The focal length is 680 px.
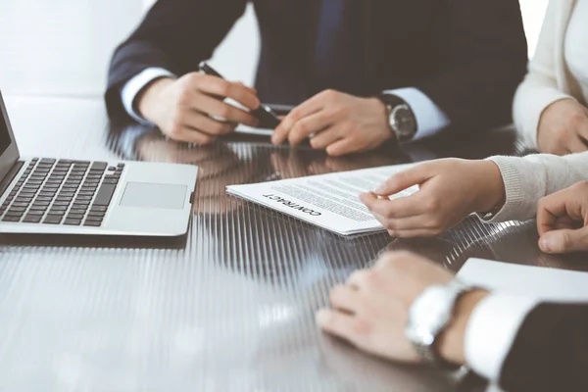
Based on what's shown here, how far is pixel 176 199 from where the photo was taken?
93cm

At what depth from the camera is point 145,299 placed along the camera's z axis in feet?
2.27

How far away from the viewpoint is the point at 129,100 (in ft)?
4.38

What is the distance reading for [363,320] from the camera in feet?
2.04

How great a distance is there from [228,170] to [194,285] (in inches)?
16.2

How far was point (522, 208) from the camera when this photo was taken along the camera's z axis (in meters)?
0.92

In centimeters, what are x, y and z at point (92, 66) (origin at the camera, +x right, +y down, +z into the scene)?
(-72, -46, 243)

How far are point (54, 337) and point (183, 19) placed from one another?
1067 mm

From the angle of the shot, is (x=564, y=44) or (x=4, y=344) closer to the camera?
(x=4, y=344)

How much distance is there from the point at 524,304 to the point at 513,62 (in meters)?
0.99

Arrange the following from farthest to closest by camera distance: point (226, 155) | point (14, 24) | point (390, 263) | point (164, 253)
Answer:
point (14, 24) → point (226, 155) → point (164, 253) → point (390, 263)

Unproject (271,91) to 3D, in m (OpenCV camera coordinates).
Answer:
(-0.06, -0.27, 1.79)

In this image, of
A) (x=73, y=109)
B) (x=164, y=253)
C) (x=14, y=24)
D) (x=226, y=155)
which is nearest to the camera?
(x=164, y=253)

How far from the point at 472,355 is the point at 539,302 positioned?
69 millimetres

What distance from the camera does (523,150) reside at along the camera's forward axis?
1304mm

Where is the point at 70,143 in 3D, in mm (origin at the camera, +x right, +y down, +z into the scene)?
(-388, -91, 1187)

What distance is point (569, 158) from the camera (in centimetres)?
99

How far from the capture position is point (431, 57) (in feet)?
5.30

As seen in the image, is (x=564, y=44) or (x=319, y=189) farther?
(x=564, y=44)

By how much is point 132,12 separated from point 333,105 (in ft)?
4.48

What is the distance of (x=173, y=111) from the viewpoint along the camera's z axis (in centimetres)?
124

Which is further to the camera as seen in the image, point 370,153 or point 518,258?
point 370,153

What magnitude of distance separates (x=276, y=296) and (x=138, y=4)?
191 cm
